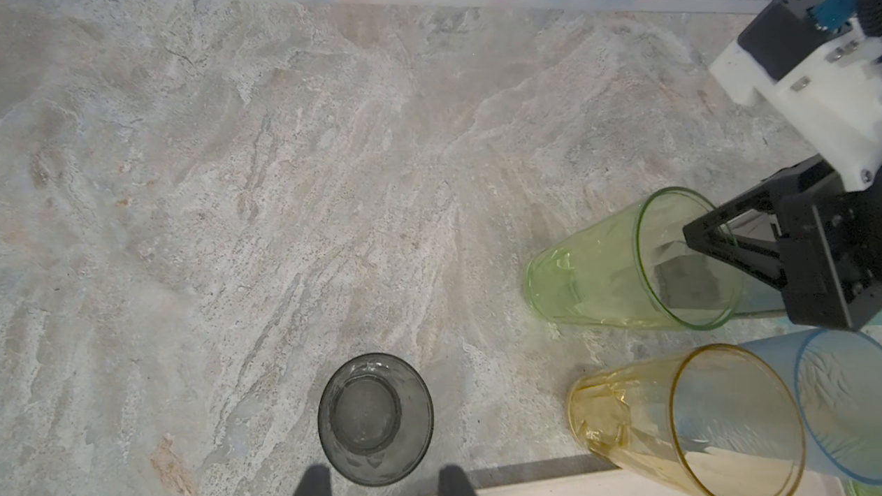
* **fingertip-to-pale blue tumbler at (872,438) lateral offset:** 30.5 cm to the right.
* **tool tip to the pale blue tumbler at (872,438) along axis:** 14.3 cm.
